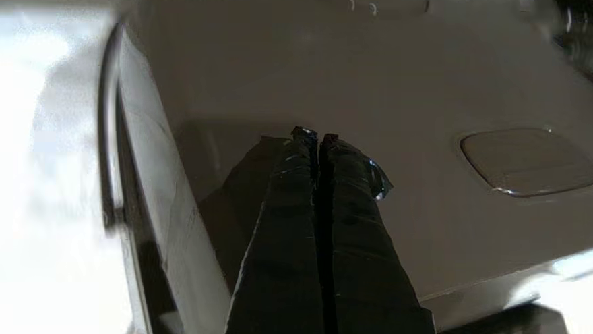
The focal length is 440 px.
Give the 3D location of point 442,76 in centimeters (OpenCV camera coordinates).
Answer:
(8.2, -5.1, 26.0)

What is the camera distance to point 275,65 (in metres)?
0.23

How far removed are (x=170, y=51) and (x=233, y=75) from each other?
0.110 ft

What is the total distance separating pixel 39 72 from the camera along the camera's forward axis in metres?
0.41

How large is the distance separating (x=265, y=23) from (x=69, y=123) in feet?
0.85

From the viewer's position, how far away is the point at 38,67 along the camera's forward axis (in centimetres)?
41.6

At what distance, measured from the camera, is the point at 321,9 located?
280mm

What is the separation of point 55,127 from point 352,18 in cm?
29.5

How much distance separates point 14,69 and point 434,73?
379 mm

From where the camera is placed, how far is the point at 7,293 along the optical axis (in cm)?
34.6

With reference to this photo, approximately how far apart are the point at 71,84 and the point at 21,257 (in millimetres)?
170

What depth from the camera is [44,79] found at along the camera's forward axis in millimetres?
415

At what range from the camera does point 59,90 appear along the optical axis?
1.369 feet

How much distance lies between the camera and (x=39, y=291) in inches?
13.98

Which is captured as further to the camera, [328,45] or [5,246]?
[5,246]

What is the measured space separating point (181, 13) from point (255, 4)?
0.05 meters

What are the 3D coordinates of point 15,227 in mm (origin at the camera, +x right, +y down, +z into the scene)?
(-244, 52, 366)

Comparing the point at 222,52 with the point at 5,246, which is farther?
the point at 5,246

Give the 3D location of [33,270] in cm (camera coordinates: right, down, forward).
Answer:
(-22.5, 8.8, 35.9)

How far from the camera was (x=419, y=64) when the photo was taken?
0.27 metres
